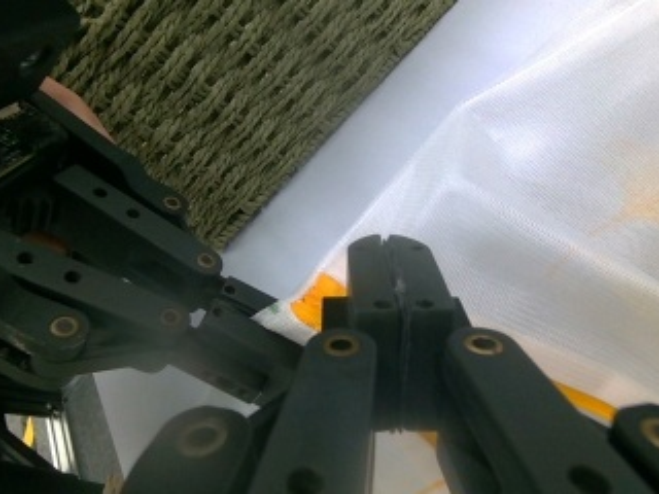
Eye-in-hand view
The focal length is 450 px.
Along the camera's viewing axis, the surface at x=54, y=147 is 13 cm out.
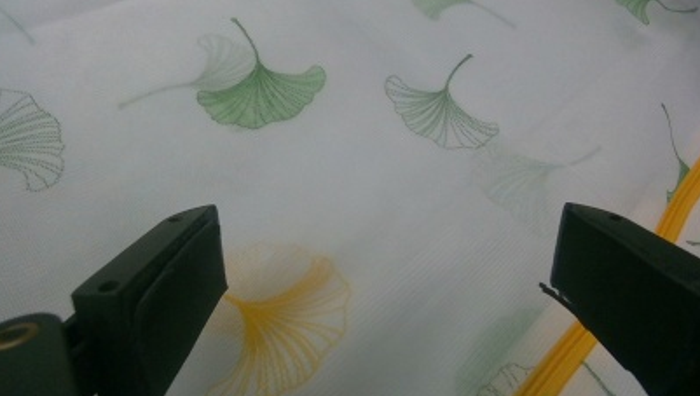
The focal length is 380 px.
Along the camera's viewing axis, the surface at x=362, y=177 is 16 cm out.
